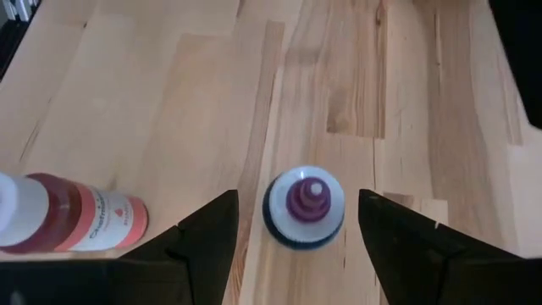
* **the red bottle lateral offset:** 0.102 meters to the left
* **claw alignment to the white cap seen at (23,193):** 0.106 meters to the left, 0.005 meters up
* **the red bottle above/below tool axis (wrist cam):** 0.010 meters down
